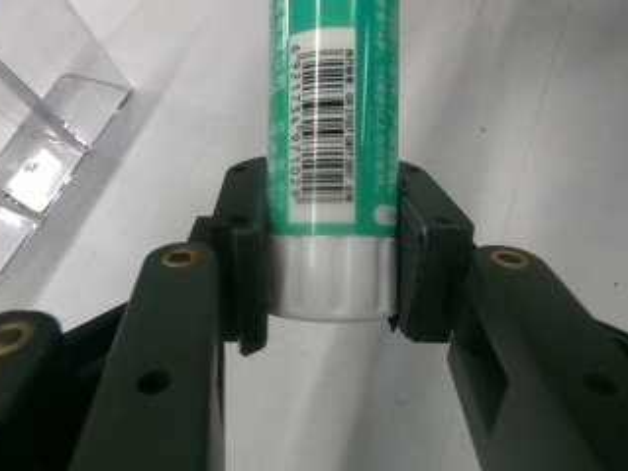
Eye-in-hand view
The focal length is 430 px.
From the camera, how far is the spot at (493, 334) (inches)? 2.8in
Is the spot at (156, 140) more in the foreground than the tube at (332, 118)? No
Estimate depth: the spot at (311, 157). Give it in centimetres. 9.1cm
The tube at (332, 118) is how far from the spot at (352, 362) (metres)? 0.086m
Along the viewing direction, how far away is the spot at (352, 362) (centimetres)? 14.3cm
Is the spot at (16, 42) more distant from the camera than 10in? No
